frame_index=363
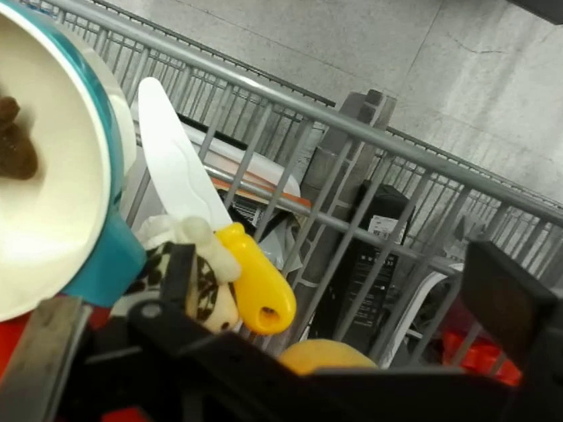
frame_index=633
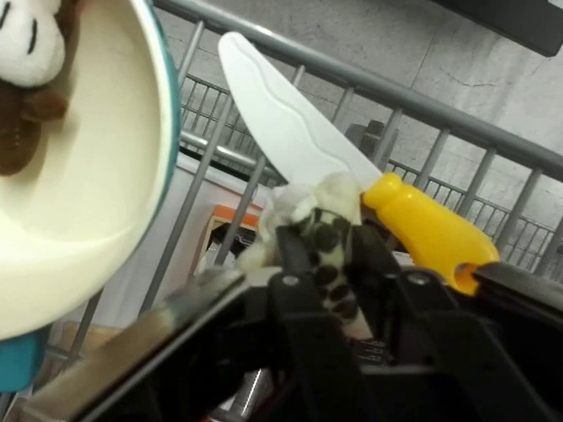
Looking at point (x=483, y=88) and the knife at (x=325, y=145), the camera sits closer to the knife at (x=325, y=145).
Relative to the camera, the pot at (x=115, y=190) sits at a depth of 7 inches.
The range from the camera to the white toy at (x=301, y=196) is 7 inches.
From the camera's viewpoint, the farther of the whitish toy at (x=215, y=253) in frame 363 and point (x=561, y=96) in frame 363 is point (x=561, y=96) in frame 363.
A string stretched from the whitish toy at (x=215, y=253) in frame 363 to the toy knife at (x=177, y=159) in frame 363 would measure 2 inches.
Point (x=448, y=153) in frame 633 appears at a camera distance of 38 inches.
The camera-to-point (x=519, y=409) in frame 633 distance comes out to 3 inches.
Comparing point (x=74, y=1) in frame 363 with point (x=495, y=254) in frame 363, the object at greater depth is point (x=74, y=1) in frame 363.
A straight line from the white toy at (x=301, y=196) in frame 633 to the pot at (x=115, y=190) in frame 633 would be 3 inches long.
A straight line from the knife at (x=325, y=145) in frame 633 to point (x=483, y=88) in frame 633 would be 34 inches long.
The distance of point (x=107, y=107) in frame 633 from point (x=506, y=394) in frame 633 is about 6 inches.
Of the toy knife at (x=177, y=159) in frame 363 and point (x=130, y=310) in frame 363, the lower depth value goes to point (x=130, y=310) in frame 363.
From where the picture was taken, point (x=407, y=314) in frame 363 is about 31 inches away.
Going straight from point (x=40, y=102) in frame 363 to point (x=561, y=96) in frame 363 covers 39 inches.
